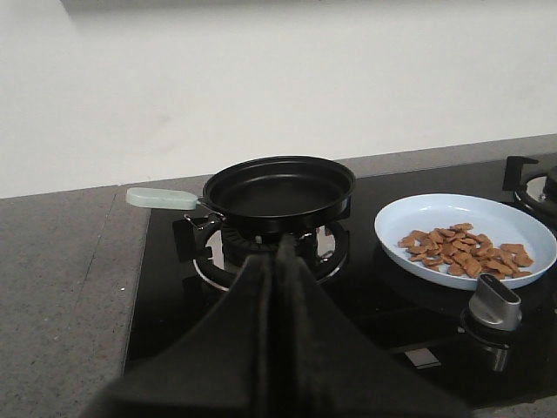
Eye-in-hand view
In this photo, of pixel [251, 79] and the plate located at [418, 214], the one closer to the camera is the plate located at [418, 214].
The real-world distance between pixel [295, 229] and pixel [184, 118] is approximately 14 inches.
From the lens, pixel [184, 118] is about 27 inches away.
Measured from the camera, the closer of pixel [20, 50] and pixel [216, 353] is pixel [216, 353].
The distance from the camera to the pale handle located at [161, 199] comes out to 15 inches.
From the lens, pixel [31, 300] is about 17 inches away.
